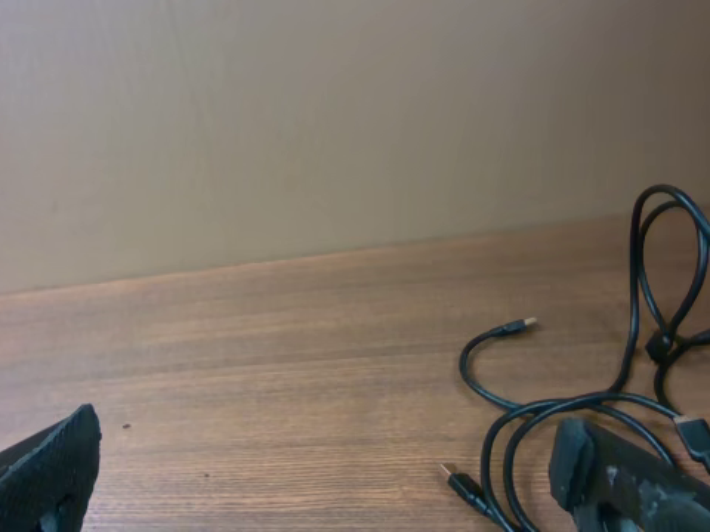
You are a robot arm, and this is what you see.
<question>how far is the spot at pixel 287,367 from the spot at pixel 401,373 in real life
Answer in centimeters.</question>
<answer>10.3cm</answer>
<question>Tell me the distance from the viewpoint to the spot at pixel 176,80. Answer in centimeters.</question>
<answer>54.5cm</answer>
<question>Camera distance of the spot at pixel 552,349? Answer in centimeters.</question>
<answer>39.8cm</answer>
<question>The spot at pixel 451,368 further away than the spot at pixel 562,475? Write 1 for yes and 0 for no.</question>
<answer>1</answer>
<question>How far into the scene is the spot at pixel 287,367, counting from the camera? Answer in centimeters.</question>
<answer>42.9cm</answer>
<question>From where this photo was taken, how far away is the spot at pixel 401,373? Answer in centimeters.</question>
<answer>39.8cm</answer>
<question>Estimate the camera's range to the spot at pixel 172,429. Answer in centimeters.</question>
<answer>37.6cm</answer>
